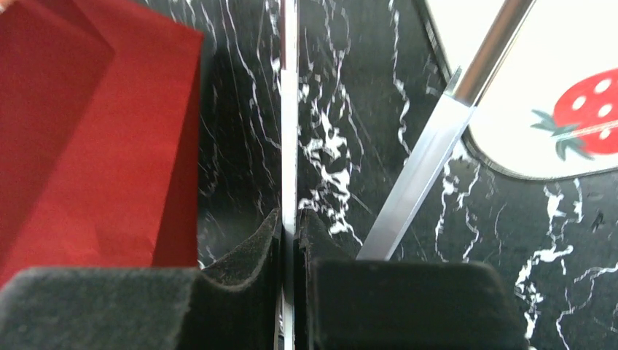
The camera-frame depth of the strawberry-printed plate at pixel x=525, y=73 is 18.4 cm.
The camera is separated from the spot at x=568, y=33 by 16.9 cm.
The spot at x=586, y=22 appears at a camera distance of 16.4 cm.
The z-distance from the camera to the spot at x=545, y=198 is 20.8 cm.
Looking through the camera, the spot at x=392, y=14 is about 21.0 cm away.
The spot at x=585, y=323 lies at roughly 22.7 cm from the camera.
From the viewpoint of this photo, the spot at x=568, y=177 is 18.7 cm away.
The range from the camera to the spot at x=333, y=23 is 23.0 cm.
